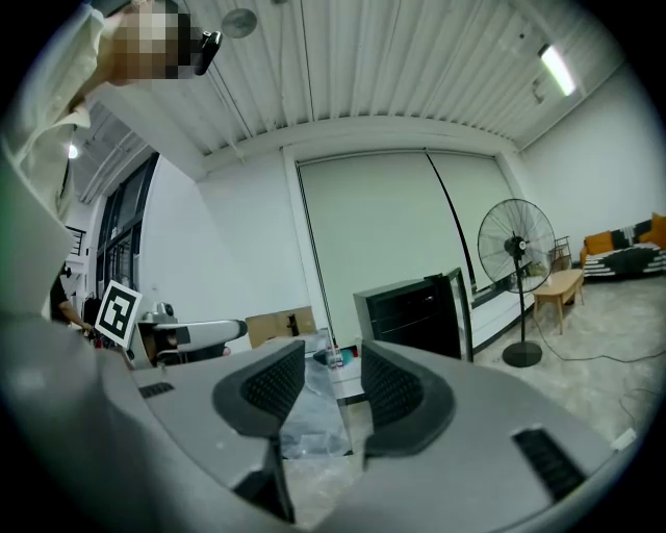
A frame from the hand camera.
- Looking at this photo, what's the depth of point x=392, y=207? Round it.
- Approximately 5 ft.
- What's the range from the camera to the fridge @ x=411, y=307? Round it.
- Approximately 3 ft.
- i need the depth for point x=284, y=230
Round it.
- Approximately 4 ft.
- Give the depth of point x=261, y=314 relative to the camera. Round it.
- Approximately 4 ft.
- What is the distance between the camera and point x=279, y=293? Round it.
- Approximately 4 ft.
